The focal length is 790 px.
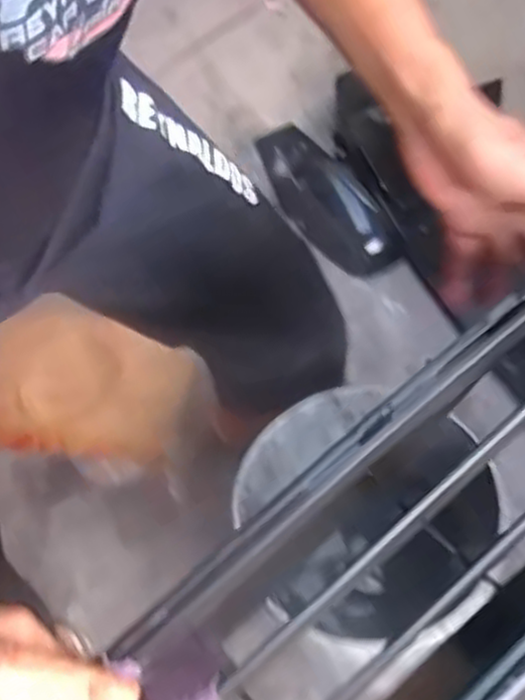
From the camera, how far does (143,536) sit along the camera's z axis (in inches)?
47.76

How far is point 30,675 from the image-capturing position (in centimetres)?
37.0

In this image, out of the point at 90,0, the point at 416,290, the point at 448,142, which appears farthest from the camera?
the point at 416,290

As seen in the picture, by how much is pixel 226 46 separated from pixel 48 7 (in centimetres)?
169.8

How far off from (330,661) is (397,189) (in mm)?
894

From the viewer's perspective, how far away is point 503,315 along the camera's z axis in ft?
1.505

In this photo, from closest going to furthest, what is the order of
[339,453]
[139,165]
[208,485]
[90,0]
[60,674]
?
[90,0], [60,674], [339,453], [139,165], [208,485]

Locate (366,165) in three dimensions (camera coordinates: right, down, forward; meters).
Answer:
(0.188, -0.331, 1.431)

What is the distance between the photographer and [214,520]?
1201mm

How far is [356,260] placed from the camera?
1465mm

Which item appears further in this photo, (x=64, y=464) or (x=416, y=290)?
(x=416, y=290)

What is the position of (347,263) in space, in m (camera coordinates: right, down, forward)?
(0.157, -0.159, 1.458)

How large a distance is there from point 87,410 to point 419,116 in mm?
756

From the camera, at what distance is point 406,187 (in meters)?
1.403

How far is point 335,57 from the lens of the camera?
1840 mm

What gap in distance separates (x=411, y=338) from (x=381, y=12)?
95.0 centimetres

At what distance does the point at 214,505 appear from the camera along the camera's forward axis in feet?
3.963

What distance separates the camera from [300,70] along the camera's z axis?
1.868m

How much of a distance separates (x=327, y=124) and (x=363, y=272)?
37.8 cm

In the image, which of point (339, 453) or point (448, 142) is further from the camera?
point (448, 142)

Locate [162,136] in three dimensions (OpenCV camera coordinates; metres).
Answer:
(-0.084, -0.180, 0.682)

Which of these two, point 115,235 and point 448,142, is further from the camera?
point 115,235

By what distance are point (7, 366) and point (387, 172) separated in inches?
28.94
